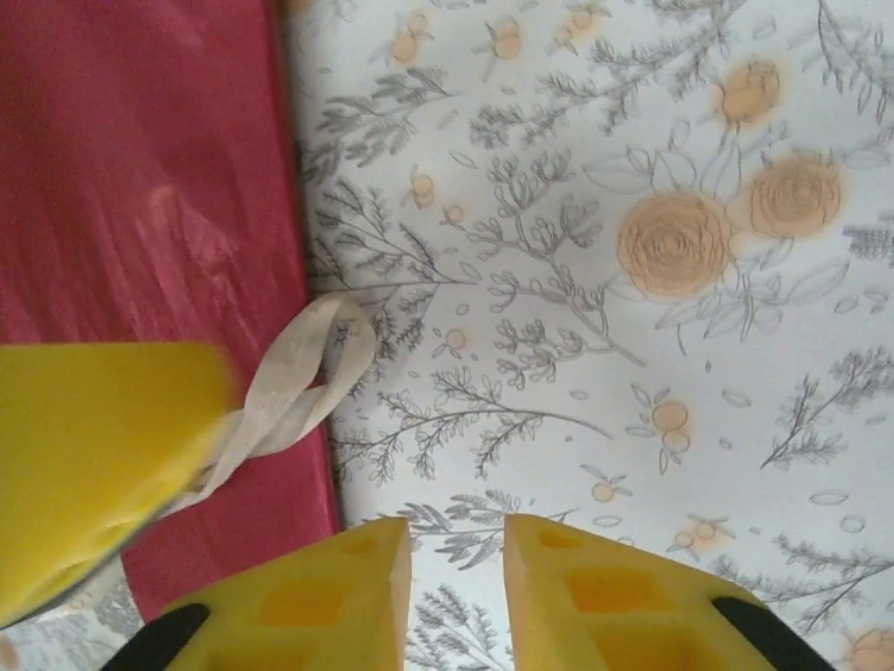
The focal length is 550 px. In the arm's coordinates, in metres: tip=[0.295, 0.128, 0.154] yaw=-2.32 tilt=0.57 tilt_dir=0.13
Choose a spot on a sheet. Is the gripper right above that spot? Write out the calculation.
Sheet: at (606, 217)
Where the gripper would land: (608, 394)
Gap right in the picture ≈ -0.001 m
Gap up in the picture ≈ 0.070 m
Picture right, in the arm's axes = (cos(yaw), sin(yaw)) = (cos(-2.32), sin(-2.32)) = (-0.681, -0.732)
Picture up, in the arm's axes = (-sin(yaw), cos(yaw)) = (0.732, -0.681)
Move = gap right · picture right + gap up · picture up = -0.001 · (-0.681, -0.732) + 0.070 · (0.732, -0.681) = (0.052, -0.047) m
New position = tip + move = (0.295, 0.128) + (0.052, -0.047) = (0.347, 0.081) m
Length of the move = √(0.052² + (-0.047)²) = 0.070 m
Lined up (within 0.02 m)? 0.070 ≥ 0.02, so no
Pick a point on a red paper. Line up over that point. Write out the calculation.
Red paper: at (147, 206)
Where the gripper would land: (608, 394)
Gap right in the picture ≈ -0.234 m
Gap up in the picture ≈ 0.090 m
Picture right, in the arm's axes = (cos(yaw), sin(yaw)) = (cos(-2.32), sin(-2.32)) = (-0.681, -0.732)
Picture up, in the arm's axes = (-sin(yaw), cos(yaw)) = (0.732, -0.681)
Move = gap right · picture right + gap up · picture up = -0.234 · (-0.681, -0.732) + 0.090 · (0.732, -0.681) = (0.225, 0.110) m
New position = tip + move = (0.295, 0.128) + (0.225, 0.110) = (0.520, 0.238) m
Length of the move = √(0.225² + 0.110²) = 0.250 m
Lined up before moving (within 0.02 m)? 0.250 ≥ 0.02, so no
